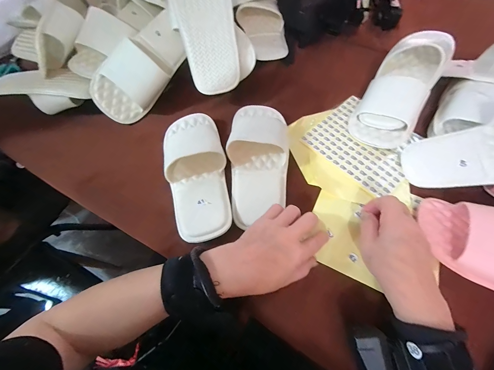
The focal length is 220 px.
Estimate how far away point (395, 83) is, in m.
0.357
